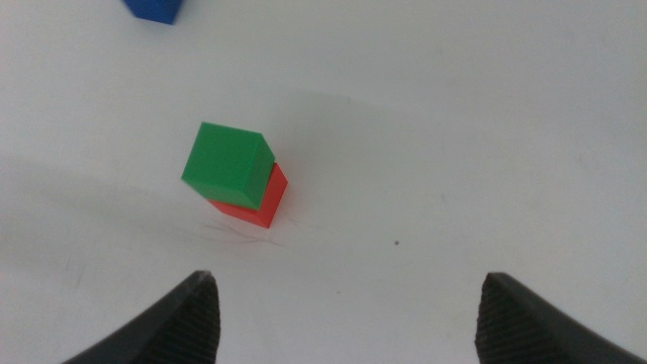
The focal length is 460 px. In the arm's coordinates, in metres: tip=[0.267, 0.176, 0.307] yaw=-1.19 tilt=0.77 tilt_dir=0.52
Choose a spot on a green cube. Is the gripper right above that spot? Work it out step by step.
Green cube: pixel (229, 162)
Going straight down, the gripper lands at: (377, 358)
Offset right in the image ~ -0.104 m
Offset up in the image ~ 0.134 m
Image right, in the arm's axes = (cos(yaw), sin(yaw)) = (cos(-1.19), sin(-1.19)) = (0.372, -0.928)
Image up, in the arm's axes = (-sin(yaw), cos(yaw)) = (0.928, 0.372)
Move = offset right * image right + offset up * image up = -0.104 * (0.372, -0.928) + 0.134 * (0.928, 0.372) = (0.086, 0.146) m
New position = tip + move = (0.267, 0.176) + (0.086, 0.146) = (0.353, 0.322) m
Distance to move = sqrt(0.086**2 + 0.146**2) = 0.169 m
Lined up (within 0.02 m)? 0.169 >= 0.02, so no
